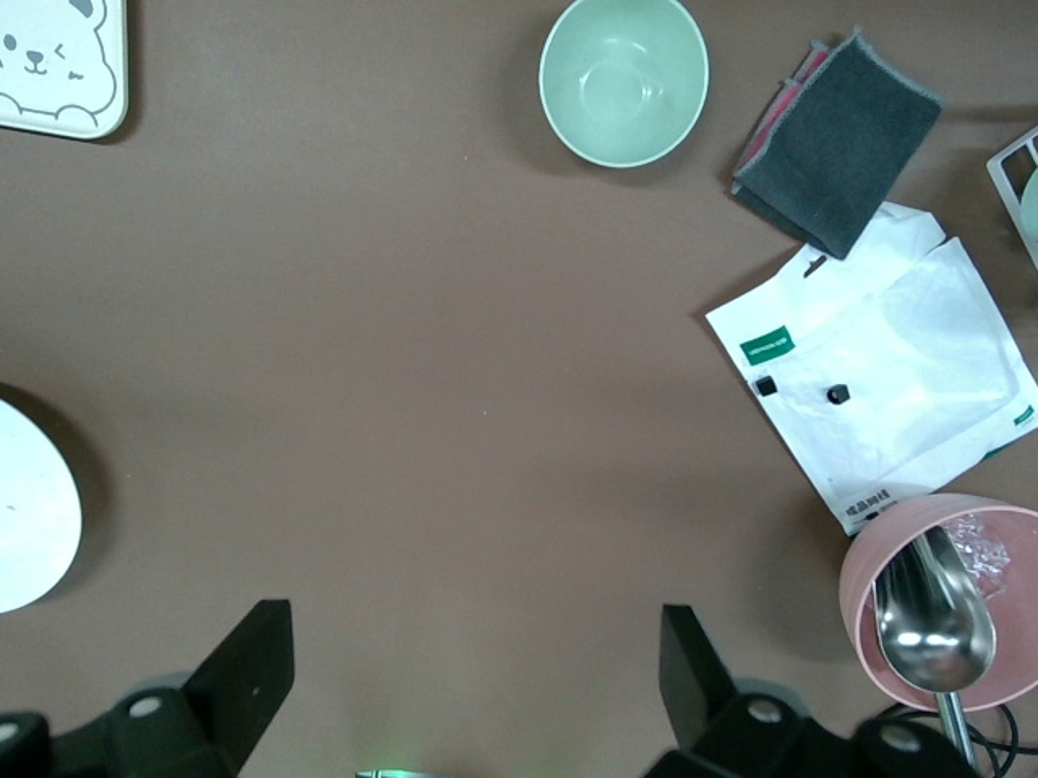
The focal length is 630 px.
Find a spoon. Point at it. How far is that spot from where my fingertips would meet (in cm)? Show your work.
Where the fingertips would meet: pixel (481, 619), depth ≈ 16.4 cm
Spoon: pixel (941, 600), depth ≈ 54.7 cm
Forward = object depth − fingertip depth = 54.7 − 16.4 = 38.3 cm
Right of the fingertips ≈ 37.9 cm
Down from the fingertips ≈ 12.4 cm
Total distance = √(forward² + right² + down²) = √(38.3² + 37.9² + 12.4²) = 55.3 cm
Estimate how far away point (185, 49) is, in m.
0.474
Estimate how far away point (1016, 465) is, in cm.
57.6
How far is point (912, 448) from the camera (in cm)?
56.6
